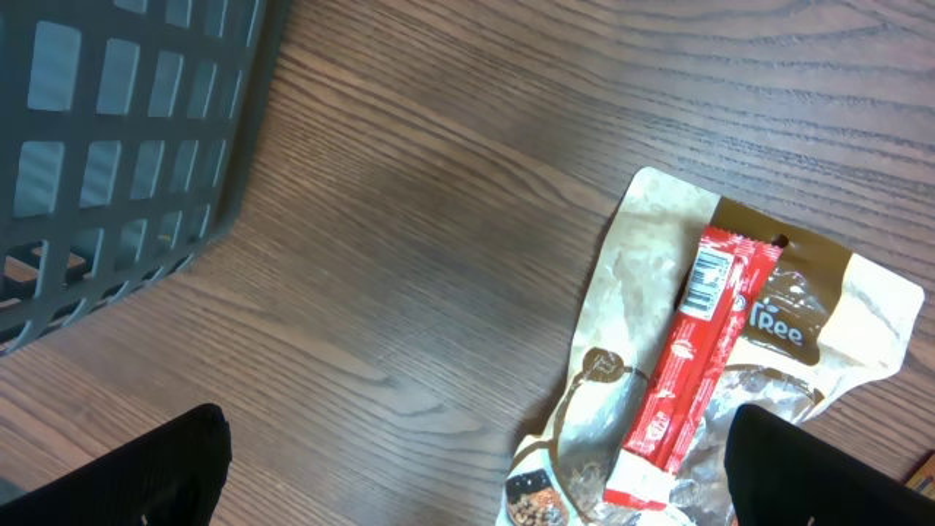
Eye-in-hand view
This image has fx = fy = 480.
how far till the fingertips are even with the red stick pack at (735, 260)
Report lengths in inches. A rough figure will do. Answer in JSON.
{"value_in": 5}
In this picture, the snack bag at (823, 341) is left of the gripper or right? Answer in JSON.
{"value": "right"}
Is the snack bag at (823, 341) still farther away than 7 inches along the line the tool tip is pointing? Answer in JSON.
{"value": false}
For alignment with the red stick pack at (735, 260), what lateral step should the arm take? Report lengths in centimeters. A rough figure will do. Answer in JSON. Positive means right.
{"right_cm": 12}
